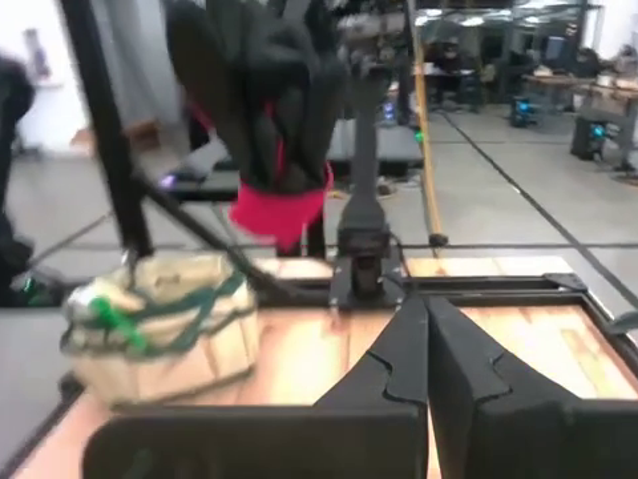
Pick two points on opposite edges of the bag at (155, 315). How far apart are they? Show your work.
Physical span ≈ 17.4 cm
Opposite edges: (143, 261), (175, 397)
Apparent span = √((175 − 143)² + (397 − 261)²) = 140 px
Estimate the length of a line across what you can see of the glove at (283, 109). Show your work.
Physical span ≈ 8.5 cm
Opposite edges: (216, 129), (343, 92)
Apparent span = √((343 − 216)² + (129 − 92)²) = 132 px
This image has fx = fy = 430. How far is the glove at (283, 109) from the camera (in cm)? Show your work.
Distance = focal length × physical span / apparent span = 430 × 8.5 / 132 = 27.7 cm
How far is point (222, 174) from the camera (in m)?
1.219
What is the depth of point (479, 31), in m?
5.941
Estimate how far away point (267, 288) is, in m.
0.702
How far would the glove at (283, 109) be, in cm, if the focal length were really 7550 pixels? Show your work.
Distance = focal length × physical span / apparent span = 7550 × 8.5 / 132 = 486.2 cm
